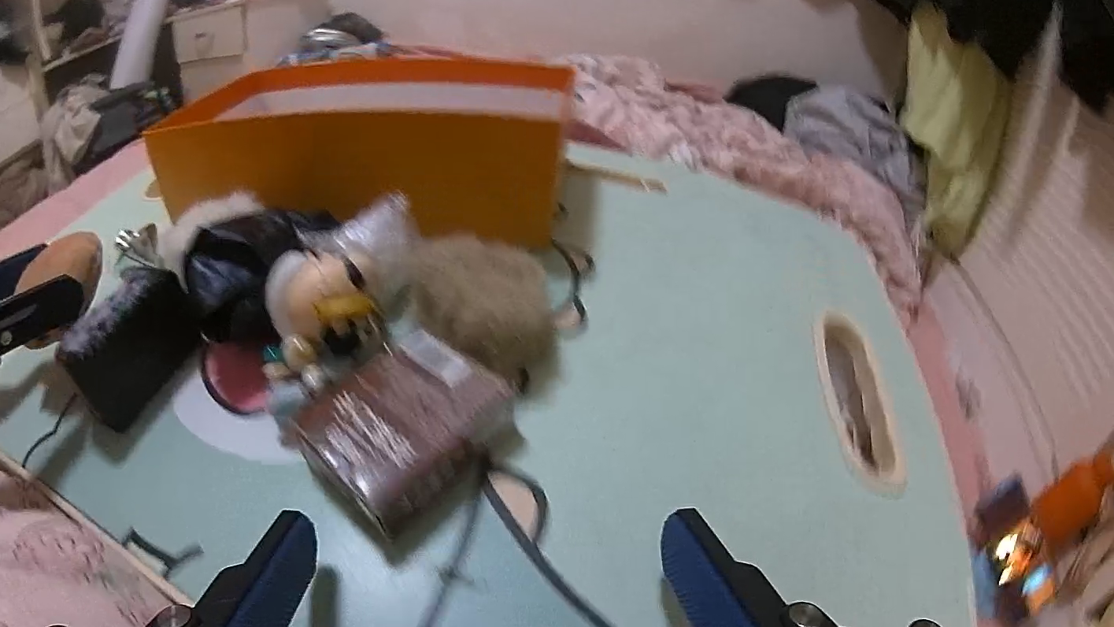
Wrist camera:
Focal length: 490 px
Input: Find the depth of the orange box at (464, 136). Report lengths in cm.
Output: 18.7 centimetres
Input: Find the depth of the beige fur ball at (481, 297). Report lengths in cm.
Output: 15.3 centimetres
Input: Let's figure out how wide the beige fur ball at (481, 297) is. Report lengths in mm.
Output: 57 millimetres
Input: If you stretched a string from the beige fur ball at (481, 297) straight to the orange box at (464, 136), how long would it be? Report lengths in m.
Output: 0.084 metres
